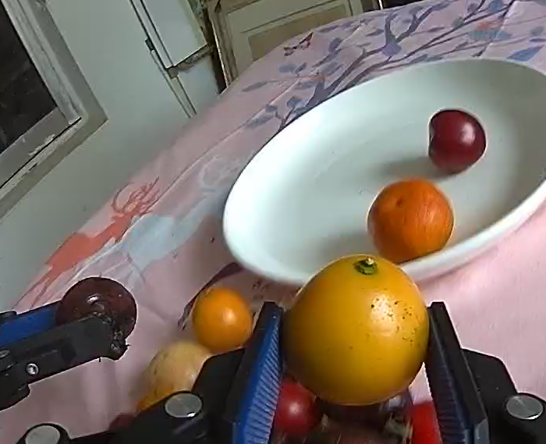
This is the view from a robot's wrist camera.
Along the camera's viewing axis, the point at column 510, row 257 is 0.237 m out.
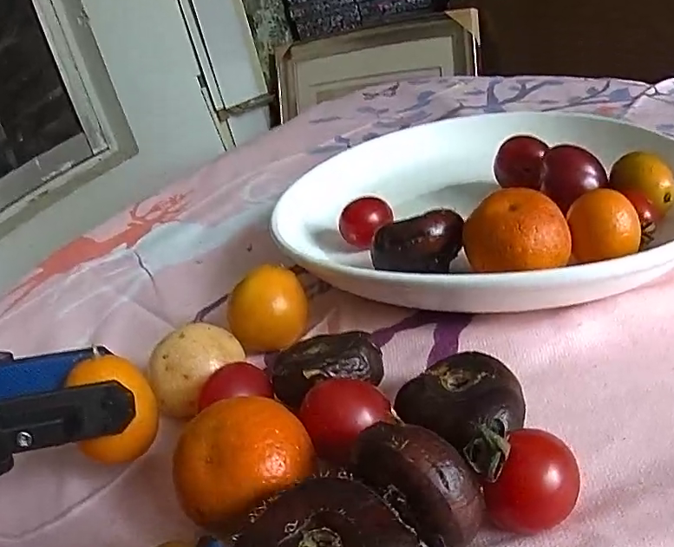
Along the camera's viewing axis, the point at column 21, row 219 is 1.165 m out.
